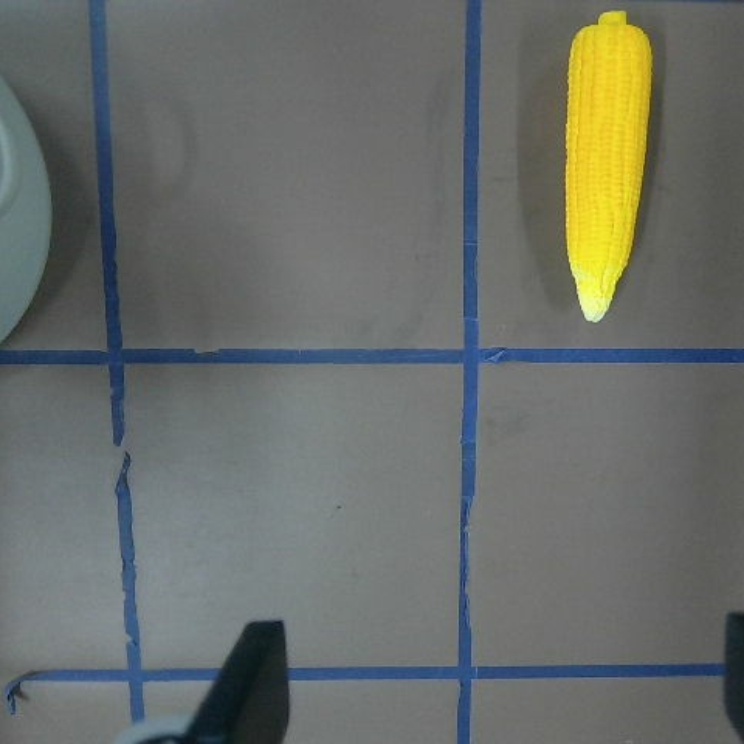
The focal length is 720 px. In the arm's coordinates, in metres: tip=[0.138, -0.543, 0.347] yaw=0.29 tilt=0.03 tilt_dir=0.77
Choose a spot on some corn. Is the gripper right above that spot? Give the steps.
Corn: at (609, 157)
Spot straight below the gripper: (454, 412)
Error right in the image ≈ 0.097 m
Error up in the image ≈ 0.164 m
Image right, in the arm's axes = (cos(yaw), sin(yaw)) = (cos(0.29), sin(0.29)) = (0.958, 0.286)
Image up, in the arm's axes = (-sin(yaw), cos(yaw)) = (-0.286, 0.958)
Move = error right × image right + error up × image up = 0.097 × (0.958, 0.286) + 0.164 × (-0.286, 0.958) = (0.046, 0.185) m
Goal = tip + move = (0.138, -0.543) + (0.046, 0.185) = (0.184, -0.358) m
Distance to move = √(0.046² + 0.185²) = 0.191 m
Lined up (within 0.02 m)? 0.191 ≥ 0.02, so no
